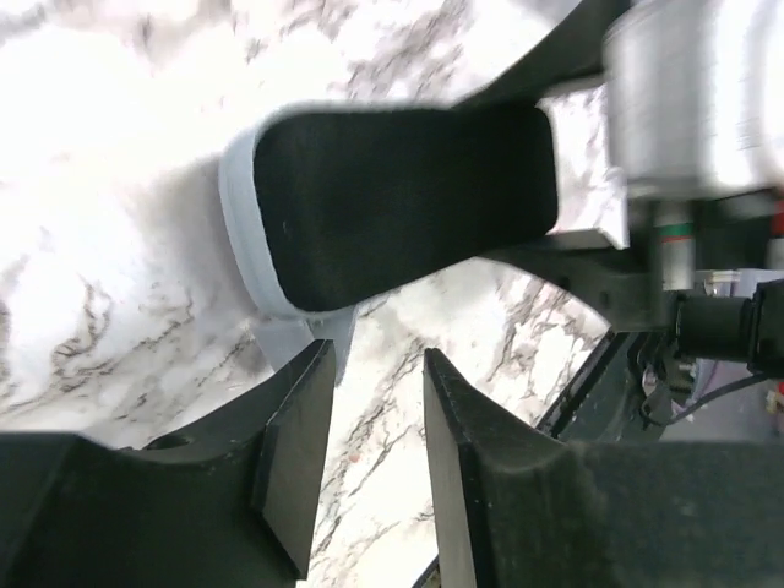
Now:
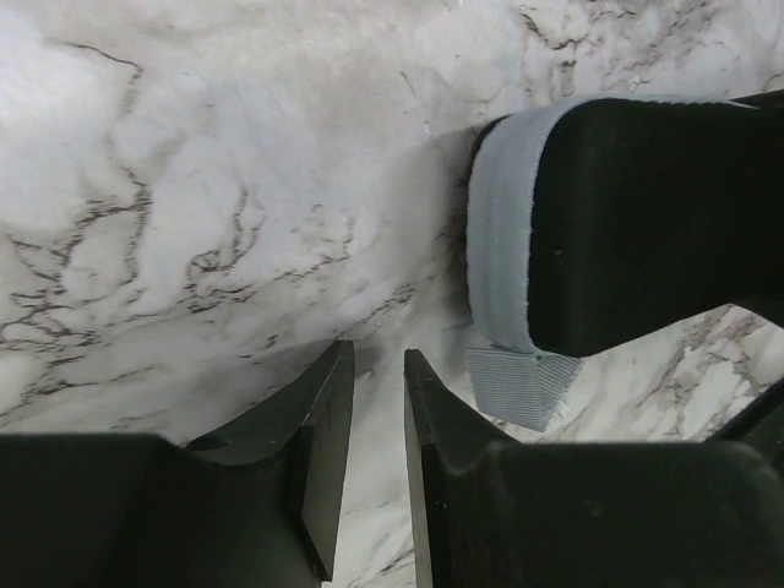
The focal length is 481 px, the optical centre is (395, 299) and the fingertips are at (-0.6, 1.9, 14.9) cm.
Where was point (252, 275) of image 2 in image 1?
[112, 350]
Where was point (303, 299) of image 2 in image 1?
[161, 360]
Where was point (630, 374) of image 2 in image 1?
[473, 356]
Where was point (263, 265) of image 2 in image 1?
[120, 340]
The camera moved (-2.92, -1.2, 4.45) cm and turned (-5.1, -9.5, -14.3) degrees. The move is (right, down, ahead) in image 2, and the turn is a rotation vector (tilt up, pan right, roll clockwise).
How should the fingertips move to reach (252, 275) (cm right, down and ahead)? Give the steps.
In image 1: (112, 350)
Lens distortion: too large to triangulate
Depth by eye ≈ 13.3 cm
Right of the camera = (x - centre x) × depth / focal length = (252 - 395) × 13.3 / 481 = -4.0 cm
Down from the camera = (y - centre y) × depth / focal length = (275 - 299) × 13.3 / 481 = -0.7 cm
Offset = (right, down, depth) - fingertips = (-4.0, -0.7, 13.3) - (-0.6, 1.9, 14.9) = (-3.4, -2.6, -1.6) cm
Between the fingers? no
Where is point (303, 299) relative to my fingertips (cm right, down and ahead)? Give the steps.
In image 1: (161, 360)
Lens distortion: small
With the camera's turn undone = (161, 360) rotated by (5.1, 9.5, 14.3) degrees = (251, 269)
Disparity in x = 251 - 303 = -52 px
Pixels from centre = 251 - 395 = -144 px
Depth = (focal length × move right - pixels from centre × move ahead) / disparity = (481 × (-2.92) - (-144) × 4.45) / (-52) = (-1404.52 - (-640.8)) / (-52) = -763.72 / (-52) = 14.7 cm
Right of the camera = (x - centre x) × depth / focal length = (303 - 395) × 14.7 / 481 = -2.8 cm
Down from the camera = (y - centre y) × depth / focal length = (299 - 299) × 14.7 / 481 = 0.0 cm
Offset = (right, down, depth) - fingertips = (-2.8, 0.0, 14.7) - (-0.6, 1.9, 14.9) = (-2.2, -1.9, -0.2) cm
Between the fingers? maybe
